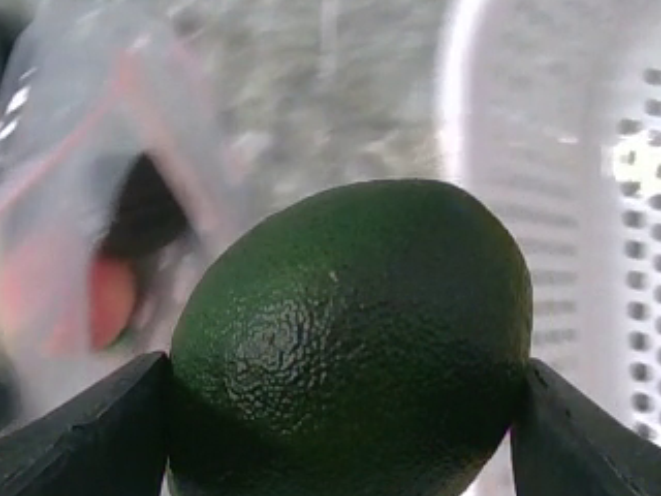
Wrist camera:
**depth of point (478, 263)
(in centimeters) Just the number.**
12.5

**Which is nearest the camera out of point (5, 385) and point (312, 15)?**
point (5, 385)

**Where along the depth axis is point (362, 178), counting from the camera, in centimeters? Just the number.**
39.4

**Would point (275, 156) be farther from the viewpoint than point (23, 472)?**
Yep

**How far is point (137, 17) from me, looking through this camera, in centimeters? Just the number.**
48.4

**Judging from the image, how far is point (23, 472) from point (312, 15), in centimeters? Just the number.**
34.8

